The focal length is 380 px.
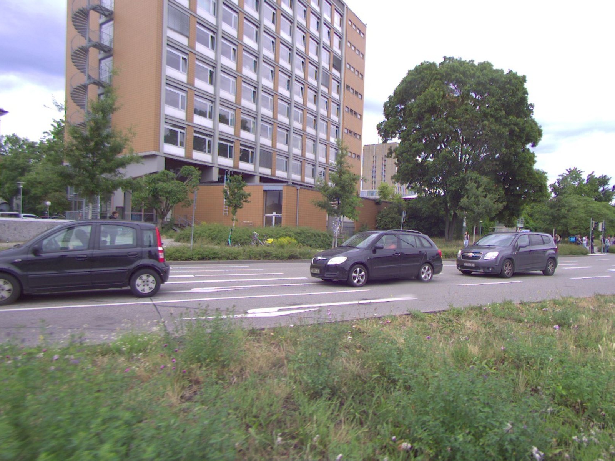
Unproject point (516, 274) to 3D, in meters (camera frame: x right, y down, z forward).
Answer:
(7.31, 1.48, 13.06)

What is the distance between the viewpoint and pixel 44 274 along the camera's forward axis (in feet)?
22.3

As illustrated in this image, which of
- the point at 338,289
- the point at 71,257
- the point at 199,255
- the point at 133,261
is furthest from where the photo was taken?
the point at 199,255

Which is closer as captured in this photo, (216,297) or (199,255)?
(216,297)

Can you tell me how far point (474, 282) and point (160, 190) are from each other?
28.7 meters

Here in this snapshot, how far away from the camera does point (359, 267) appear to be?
9.89 metres

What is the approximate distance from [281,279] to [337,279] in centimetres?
156

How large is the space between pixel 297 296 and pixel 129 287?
3.34 metres

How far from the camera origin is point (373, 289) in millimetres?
8614

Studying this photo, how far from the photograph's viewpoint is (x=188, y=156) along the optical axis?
3901 centimetres

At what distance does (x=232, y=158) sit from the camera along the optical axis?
4457cm

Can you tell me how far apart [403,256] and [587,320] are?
530cm

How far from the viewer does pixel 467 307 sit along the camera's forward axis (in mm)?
6170

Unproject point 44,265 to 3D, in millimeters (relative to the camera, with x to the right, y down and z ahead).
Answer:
(-4698, 599, 6838)

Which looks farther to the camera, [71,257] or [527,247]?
[527,247]

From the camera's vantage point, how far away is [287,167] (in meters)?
53.1

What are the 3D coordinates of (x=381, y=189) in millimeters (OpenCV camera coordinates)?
(15349, -8193, 77739)

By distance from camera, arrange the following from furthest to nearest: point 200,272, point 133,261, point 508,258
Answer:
point 508,258, point 200,272, point 133,261

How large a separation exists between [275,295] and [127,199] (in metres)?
37.0

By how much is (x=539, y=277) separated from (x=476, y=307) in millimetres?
7635

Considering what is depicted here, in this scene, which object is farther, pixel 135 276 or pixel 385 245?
pixel 385 245

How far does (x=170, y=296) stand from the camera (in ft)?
23.8

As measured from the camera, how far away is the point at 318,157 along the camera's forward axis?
6003cm
